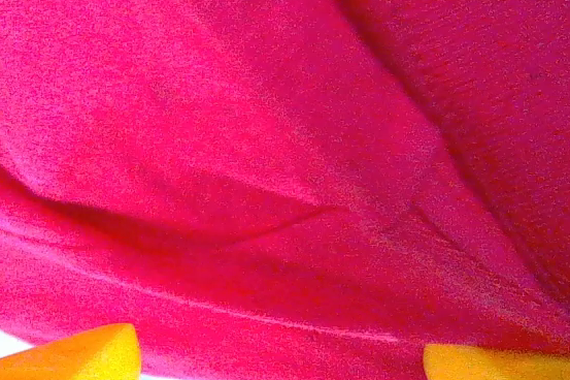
Report the distance the red cloth located at (311, 160) lies ahead of the fingertips along the gripper's heading. In millimeters, please. Reply in plain English. Answer: Around 10 mm forward.
Could you work out how far sideways the hand must move to line up with the red cloth located at (311, 160) (millimeters)? Reply in plain English. Answer: 5 mm to the right, roughly.
Need the vertical delta between the gripper's pointing axis and the red cloth located at (311, 160) in tool coordinates. In millimeters, please. Reply in plain English. Answer: The red cloth located at (311, 160) is 41 mm up.
